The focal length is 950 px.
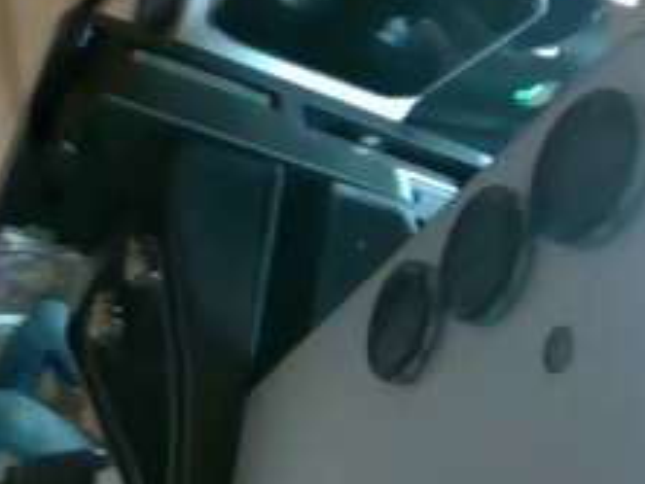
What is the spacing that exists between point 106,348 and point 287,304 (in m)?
0.035

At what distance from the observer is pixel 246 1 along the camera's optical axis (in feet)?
0.529

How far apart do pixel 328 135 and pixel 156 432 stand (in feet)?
0.220

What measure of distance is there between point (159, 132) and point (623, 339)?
101mm

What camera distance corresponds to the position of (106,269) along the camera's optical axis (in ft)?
0.583

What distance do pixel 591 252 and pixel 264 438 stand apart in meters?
0.063

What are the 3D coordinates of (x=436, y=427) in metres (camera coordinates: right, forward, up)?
(0.011, 0.108, -0.019)

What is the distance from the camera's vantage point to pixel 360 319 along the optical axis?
0.424 ft

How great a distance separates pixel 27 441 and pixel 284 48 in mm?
499

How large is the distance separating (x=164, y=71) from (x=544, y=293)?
98mm

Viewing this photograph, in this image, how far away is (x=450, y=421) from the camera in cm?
10.6

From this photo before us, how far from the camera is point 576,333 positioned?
3.72 inches

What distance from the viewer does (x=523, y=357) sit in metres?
0.100

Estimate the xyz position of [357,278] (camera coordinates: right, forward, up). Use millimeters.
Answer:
(5, 173, -6)

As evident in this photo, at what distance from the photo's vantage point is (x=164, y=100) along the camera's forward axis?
0.558 ft

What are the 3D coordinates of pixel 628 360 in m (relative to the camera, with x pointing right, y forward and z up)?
(0.025, 0.088, -0.010)

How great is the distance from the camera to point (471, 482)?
0.329ft

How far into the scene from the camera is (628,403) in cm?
8.6
